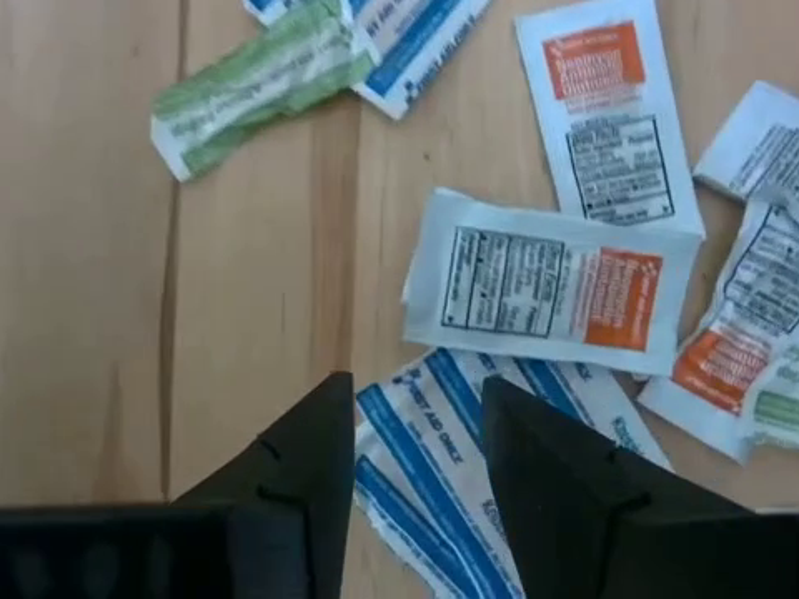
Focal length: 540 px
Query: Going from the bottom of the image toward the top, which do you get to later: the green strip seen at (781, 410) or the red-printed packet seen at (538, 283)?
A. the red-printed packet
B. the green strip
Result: A. the red-printed packet
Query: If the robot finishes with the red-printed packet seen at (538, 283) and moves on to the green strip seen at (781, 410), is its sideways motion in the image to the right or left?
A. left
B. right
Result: B. right
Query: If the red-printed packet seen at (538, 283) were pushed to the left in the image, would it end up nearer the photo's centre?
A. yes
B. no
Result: A. yes
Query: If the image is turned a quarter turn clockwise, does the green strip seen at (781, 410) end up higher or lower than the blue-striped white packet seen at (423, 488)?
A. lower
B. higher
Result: A. lower
